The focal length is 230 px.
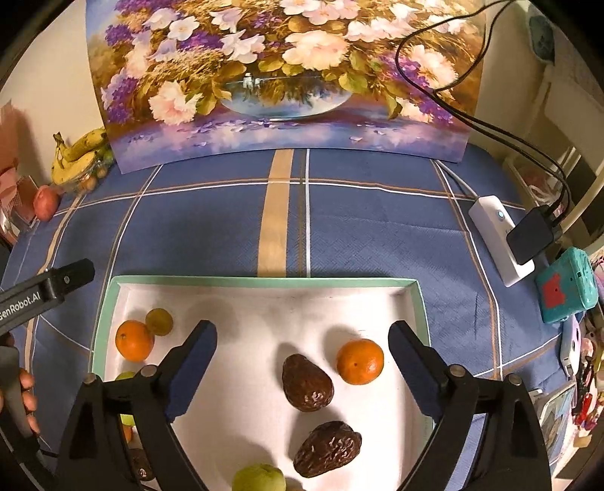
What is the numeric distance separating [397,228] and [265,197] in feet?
0.485

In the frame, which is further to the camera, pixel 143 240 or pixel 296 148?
pixel 296 148

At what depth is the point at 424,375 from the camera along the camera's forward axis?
6.9cm

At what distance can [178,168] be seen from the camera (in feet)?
0.971

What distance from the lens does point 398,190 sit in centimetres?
25.9

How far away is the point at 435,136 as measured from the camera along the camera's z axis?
26.4 centimetres

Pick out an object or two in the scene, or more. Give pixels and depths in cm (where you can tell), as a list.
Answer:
- wrinkled dark avocado (327, 448): 11.5 cm
- green fruit (259, 478)
- orange (359, 362): 14.5 cm
- smoother dark avocado (307, 382): 14.2 cm
- white tray (261, 282): 18.1 cm

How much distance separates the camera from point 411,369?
0.258ft

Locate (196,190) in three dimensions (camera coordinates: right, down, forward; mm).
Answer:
(-133, -88, 266)

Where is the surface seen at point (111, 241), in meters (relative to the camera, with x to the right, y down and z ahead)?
(-0.255, -0.024, 0.234)

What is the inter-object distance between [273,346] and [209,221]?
0.148 m

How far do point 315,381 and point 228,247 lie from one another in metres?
0.147

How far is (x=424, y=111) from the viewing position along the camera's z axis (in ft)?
0.781

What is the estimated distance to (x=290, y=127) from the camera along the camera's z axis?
0.906 feet

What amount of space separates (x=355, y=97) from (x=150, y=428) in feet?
1.119

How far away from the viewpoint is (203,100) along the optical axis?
23.8cm

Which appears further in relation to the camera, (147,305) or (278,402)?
(147,305)

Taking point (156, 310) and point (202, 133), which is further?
point (202, 133)
